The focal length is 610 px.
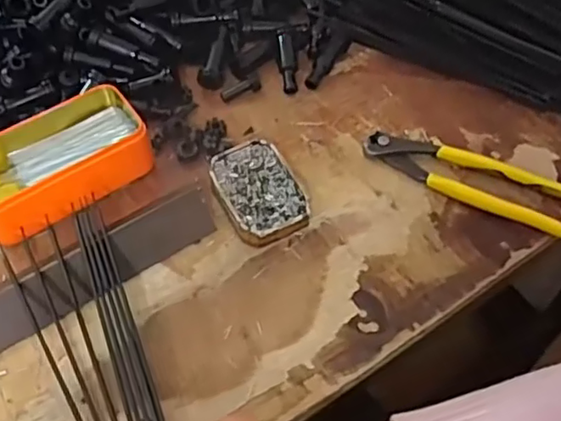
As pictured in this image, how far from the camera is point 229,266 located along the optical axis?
1.541 ft

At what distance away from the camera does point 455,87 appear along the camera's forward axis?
564 millimetres

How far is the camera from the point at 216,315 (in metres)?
0.45

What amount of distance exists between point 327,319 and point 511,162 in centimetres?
21.2

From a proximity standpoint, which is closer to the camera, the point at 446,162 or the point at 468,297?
the point at 468,297

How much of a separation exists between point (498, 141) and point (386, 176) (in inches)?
4.00

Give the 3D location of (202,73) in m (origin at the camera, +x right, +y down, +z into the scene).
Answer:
(-0.073, -0.128, 0.559)

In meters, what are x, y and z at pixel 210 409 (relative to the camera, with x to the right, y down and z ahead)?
(-0.047, 0.130, 0.413)

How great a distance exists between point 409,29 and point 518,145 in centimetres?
16.4

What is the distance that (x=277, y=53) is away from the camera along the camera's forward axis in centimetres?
57.6

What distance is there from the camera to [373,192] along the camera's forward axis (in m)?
0.51

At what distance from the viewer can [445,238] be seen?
48.4cm

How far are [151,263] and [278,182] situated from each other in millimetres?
118

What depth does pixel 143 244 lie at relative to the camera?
1.527ft

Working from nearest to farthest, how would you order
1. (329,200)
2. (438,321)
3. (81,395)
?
(81,395) < (438,321) < (329,200)

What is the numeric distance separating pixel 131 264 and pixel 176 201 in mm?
59

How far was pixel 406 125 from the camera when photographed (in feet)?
1.78

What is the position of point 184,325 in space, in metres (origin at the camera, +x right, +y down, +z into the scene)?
(-0.069, 0.082, 0.443)

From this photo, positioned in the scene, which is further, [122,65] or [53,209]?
[122,65]

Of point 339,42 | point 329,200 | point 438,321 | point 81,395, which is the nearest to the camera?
point 81,395

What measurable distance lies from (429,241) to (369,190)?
63mm

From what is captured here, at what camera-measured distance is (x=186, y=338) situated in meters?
0.44

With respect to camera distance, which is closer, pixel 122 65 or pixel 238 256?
pixel 238 256
